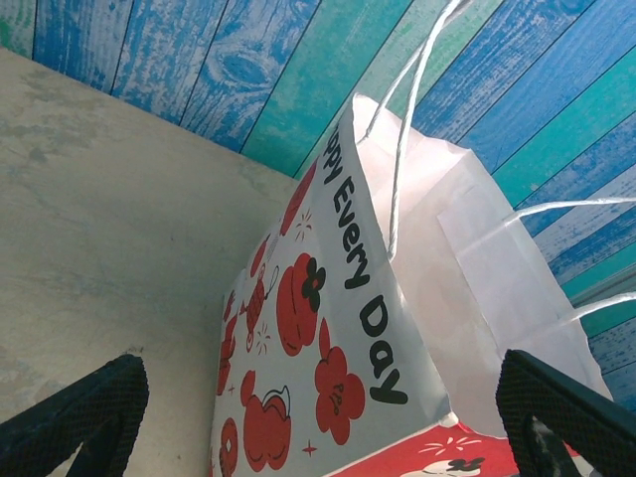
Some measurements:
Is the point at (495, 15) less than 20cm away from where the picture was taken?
No
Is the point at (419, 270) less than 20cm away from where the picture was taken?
No
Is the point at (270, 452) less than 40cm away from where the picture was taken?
Yes
